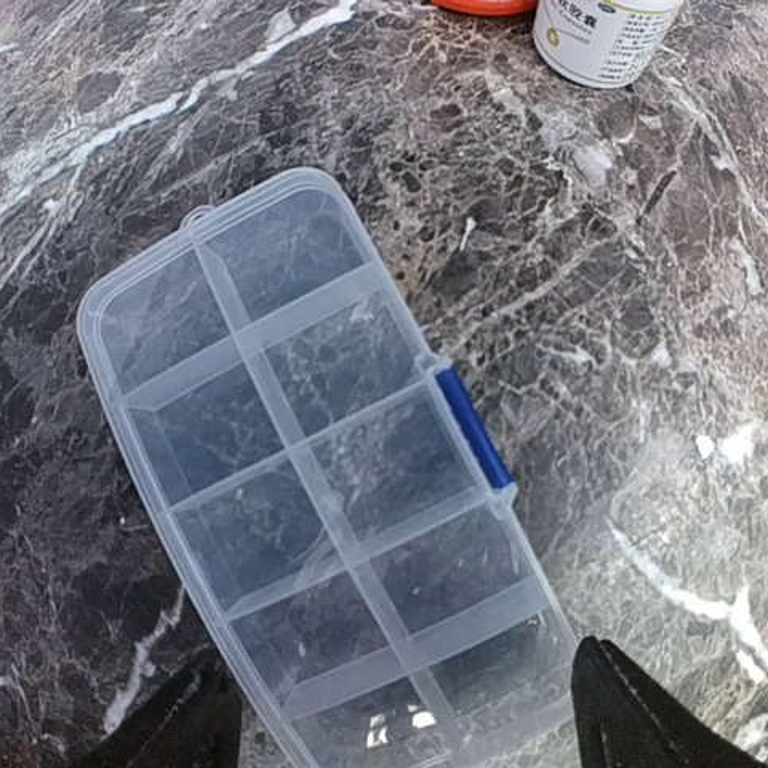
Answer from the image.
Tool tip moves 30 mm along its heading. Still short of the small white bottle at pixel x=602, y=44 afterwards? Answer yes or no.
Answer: yes
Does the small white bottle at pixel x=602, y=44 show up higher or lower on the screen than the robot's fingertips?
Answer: higher
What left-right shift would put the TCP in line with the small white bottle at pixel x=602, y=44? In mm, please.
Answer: right by 47
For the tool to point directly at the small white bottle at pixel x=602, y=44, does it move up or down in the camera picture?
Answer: up
